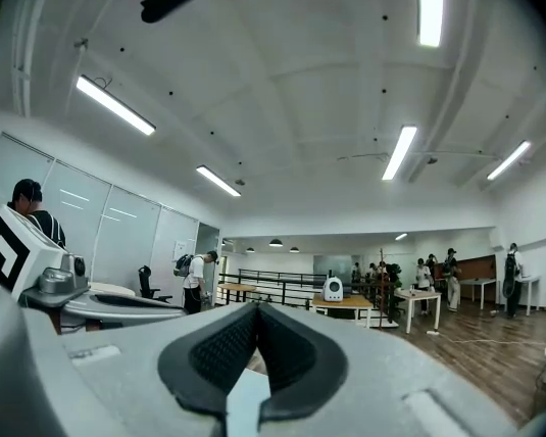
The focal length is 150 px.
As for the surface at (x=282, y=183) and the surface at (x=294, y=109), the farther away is the surface at (x=282, y=183).
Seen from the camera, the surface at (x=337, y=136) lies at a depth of 256 cm.
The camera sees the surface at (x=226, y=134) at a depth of 258 cm.
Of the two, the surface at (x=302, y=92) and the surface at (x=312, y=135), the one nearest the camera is the surface at (x=302, y=92).
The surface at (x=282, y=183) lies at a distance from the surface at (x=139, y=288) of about 409 cm.
